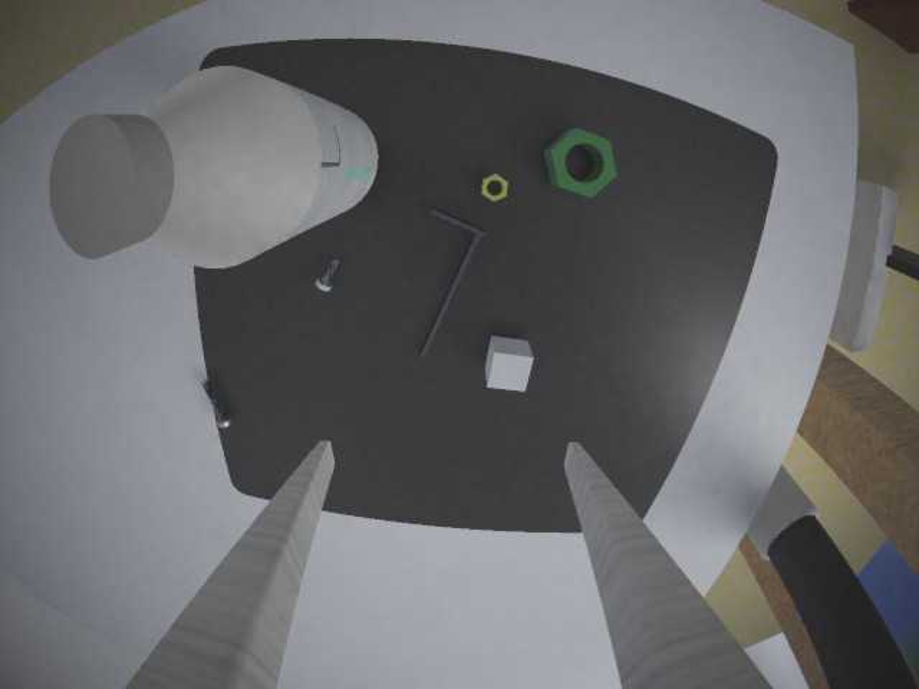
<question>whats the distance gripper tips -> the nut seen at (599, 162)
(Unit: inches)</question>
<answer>6.7 in</answer>
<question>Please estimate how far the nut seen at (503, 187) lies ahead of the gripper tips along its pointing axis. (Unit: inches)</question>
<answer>5.4 in</answer>
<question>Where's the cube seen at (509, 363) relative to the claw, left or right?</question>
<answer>Right</answer>
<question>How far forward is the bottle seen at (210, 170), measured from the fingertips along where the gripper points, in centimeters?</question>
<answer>0.8 cm</answer>
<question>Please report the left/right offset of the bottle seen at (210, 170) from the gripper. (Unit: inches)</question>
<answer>Left 2.1 in</answer>
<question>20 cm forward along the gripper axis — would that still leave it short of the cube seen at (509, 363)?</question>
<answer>No</answer>
